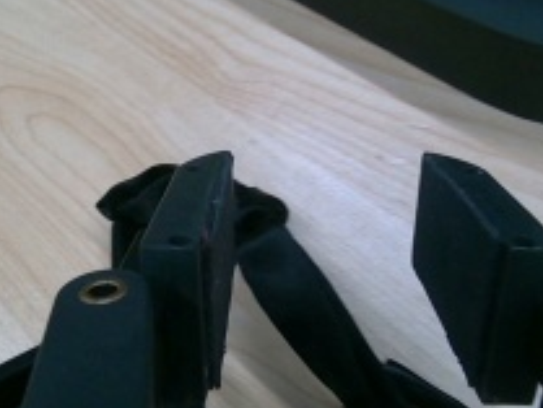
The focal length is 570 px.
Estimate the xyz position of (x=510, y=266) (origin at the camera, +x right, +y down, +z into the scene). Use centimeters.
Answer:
(3.1, 0.8, 7.3)

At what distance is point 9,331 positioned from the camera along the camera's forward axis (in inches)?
6.24

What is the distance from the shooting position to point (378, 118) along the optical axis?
0.580ft

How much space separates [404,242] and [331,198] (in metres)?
0.024

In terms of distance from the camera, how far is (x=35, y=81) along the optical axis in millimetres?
207

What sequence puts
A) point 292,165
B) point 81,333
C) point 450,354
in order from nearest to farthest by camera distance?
point 81,333, point 450,354, point 292,165

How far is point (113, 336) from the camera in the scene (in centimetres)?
6.3

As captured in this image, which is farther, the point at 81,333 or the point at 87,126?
the point at 87,126

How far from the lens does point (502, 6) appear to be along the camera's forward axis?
0.628ft

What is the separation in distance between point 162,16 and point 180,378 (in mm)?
171

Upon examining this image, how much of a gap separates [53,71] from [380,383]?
0.161 m

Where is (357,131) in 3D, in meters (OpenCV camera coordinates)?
(0.027, -0.023, 0.176)

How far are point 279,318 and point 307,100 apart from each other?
0.076 metres

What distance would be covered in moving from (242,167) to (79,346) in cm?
11.7

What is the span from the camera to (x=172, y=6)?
21.8 centimetres

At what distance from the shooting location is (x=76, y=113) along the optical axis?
19.6 centimetres

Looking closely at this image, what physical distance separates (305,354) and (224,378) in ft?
0.072

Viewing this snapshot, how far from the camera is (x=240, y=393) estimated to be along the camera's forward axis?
140 mm

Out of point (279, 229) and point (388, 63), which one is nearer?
point (279, 229)

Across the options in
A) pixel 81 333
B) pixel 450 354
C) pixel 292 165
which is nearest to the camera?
pixel 81 333

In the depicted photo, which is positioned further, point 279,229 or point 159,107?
point 159,107

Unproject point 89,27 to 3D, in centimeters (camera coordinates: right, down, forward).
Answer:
(-7.1, -6.9, 21.8)

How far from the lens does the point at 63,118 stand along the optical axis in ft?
0.642
